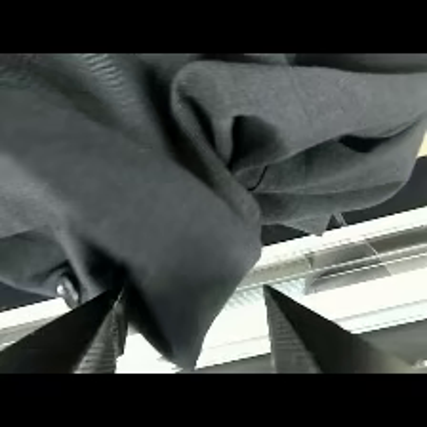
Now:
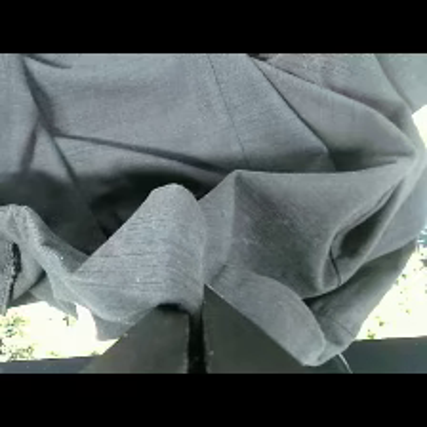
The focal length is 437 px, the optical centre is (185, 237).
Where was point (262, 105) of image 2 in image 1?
out of view
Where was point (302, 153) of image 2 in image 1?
out of view
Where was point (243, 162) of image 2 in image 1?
out of view
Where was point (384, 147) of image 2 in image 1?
out of view
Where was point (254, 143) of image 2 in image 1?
out of view
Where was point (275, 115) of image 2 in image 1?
out of view
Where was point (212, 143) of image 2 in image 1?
out of view
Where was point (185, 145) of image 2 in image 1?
out of view
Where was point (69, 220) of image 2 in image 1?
out of view
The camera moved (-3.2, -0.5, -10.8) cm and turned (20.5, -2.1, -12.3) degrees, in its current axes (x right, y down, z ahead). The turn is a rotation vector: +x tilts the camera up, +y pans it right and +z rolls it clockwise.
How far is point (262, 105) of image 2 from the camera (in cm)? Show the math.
Same point in image 1: out of view, so can't triangulate
Depth ≈ 28.3 cm
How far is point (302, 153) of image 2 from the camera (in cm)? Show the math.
Same point in image 1: out of view, so can't triangulate
Depth ≈ 29.8 cm
